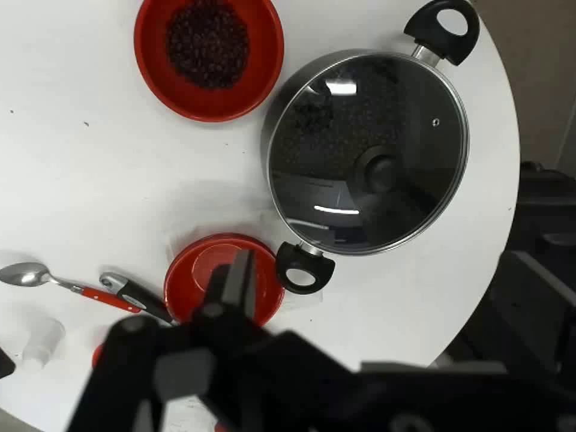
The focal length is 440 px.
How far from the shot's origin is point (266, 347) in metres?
0.095

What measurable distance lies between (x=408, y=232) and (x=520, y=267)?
427 millimetres

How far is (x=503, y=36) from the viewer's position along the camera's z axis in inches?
56.00

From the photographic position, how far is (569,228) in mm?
1188

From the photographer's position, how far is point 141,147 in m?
0.565

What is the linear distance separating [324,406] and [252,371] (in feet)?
0.065

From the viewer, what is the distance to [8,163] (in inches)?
21.40

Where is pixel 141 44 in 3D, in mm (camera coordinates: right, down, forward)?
(-158, -186, 479)

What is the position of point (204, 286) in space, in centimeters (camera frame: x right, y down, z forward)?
(-12.2, 10.3, 64.4)

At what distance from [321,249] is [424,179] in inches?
6.42

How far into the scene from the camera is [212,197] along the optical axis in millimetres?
608

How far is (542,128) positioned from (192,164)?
57.81 inches

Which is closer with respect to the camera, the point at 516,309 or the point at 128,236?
the point at 516,309

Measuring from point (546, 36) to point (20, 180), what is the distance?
1589 millimetres

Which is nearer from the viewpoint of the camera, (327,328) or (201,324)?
(201,324)

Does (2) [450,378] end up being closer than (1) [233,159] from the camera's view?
Yes

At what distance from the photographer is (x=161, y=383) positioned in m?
0.104

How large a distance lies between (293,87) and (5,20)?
0.323m

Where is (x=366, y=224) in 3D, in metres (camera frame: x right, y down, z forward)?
(0.102, 0.011, 0.574)

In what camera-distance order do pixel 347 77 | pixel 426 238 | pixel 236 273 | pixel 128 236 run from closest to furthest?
1. pixel 236 273
2. pixel 347 77
3. pixel 128 236
4. pixel 426 238

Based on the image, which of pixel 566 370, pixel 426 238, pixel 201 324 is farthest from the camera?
pixel 426 238

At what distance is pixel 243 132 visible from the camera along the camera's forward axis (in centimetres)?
58.0

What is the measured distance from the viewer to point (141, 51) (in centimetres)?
47.9
